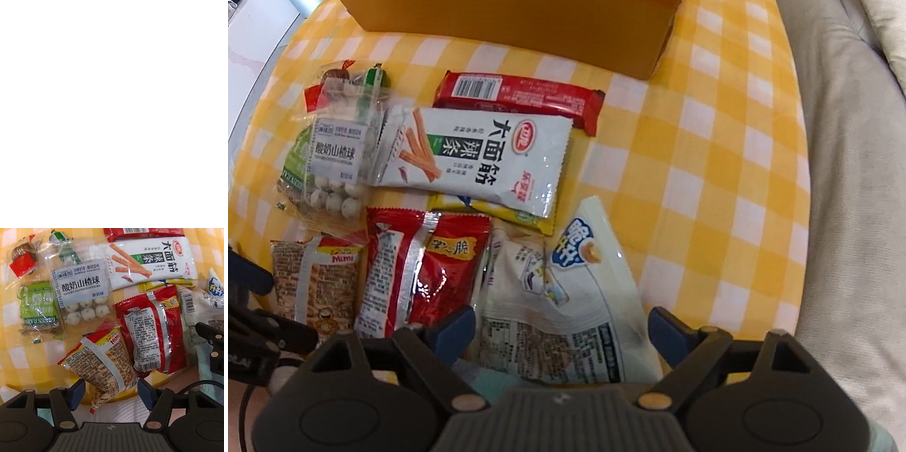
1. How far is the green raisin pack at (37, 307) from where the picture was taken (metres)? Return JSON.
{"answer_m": 0.153}
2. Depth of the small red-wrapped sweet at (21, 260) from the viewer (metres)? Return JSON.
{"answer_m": 0.125}
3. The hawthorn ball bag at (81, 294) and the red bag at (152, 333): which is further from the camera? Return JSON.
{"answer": "red bag"}
